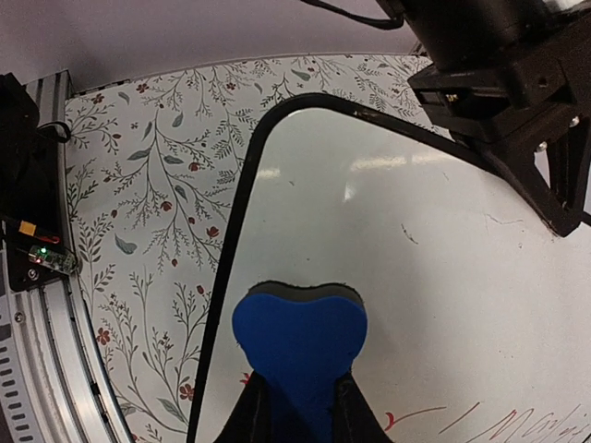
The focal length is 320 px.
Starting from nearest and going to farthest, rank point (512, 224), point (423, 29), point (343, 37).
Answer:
point (423, 29)
point (512, 224)
point (343, 37)

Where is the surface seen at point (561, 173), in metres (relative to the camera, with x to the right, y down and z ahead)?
(0.128, -0.023, 0.114)

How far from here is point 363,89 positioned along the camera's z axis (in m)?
0.468

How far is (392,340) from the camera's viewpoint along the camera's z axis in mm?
139

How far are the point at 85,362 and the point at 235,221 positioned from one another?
0.231 metres

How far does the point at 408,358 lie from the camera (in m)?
0.143

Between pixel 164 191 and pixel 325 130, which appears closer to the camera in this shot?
pixel 325 130

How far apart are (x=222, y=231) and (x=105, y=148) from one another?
6.88 inches

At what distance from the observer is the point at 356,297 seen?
85 millimetres

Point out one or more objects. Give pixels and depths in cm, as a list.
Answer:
- whiteboard (416, 278): 12.9 cm
- blue eraser (300, 342): 8.1 cm

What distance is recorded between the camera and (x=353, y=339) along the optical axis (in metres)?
0.080

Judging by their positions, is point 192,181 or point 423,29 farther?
point 192,181

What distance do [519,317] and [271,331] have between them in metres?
0.143

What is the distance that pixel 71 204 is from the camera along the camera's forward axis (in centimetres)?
27.4

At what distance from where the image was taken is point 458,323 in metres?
0.137

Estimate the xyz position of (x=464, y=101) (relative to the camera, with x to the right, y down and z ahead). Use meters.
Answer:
(0.063, -0.045, 0.102)

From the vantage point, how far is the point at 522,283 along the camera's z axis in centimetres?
13.2

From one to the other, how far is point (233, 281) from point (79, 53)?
43.6cm
